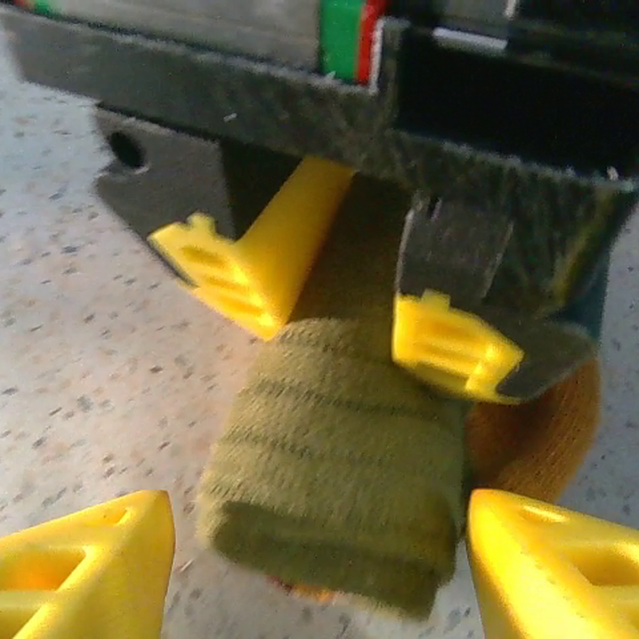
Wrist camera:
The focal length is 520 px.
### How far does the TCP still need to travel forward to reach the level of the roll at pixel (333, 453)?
0.5cm

